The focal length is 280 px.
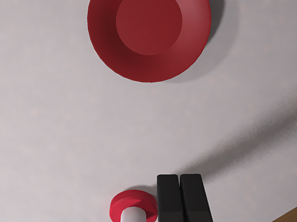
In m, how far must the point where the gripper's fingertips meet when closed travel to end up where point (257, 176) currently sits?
0.44

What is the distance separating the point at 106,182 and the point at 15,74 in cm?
23.3

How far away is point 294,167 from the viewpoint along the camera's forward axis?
0.48 m

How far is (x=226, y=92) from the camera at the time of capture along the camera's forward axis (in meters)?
0.41

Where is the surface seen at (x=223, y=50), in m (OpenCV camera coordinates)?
(0.101, -0.083, 0.374)

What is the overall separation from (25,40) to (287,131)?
1.354 ft

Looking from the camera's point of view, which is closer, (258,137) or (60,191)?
(258,137)

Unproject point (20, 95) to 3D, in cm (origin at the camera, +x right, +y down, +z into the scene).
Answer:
(-18.7, -2.2, 40.3)

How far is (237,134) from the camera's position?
44.3 cm

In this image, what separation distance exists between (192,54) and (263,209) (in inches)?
14.09

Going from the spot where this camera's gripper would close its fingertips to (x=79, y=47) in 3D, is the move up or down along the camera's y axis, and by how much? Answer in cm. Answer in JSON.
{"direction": "up", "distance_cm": 11.1}

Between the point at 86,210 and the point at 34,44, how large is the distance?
0.32 meters

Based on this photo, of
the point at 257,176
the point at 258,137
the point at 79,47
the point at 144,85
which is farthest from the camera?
the point at 257,176

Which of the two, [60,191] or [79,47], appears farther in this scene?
[60,191]

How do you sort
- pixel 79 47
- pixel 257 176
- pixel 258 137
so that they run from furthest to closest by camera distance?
pixel 257 176
pixel 258 137
pixel 79 47

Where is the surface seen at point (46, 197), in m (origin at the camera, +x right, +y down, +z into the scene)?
(-0.187, 0.159, 0.506)

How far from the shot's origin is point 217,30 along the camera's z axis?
36.0cm

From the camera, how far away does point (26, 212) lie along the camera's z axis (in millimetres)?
525

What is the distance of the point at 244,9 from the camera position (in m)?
0.35

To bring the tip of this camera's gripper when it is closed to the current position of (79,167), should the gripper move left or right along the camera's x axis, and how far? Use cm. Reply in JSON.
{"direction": "left", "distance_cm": 13.0}

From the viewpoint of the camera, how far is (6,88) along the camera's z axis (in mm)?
397

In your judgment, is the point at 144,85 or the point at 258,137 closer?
the point at 144,85

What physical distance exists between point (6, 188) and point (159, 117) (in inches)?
12.15

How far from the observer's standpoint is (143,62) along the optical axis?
1.218 feet

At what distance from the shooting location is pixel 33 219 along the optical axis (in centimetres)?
53.5

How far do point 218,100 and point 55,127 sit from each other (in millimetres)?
255

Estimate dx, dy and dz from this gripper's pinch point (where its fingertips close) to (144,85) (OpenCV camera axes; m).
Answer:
(-0.016, -0.064, 0.299)
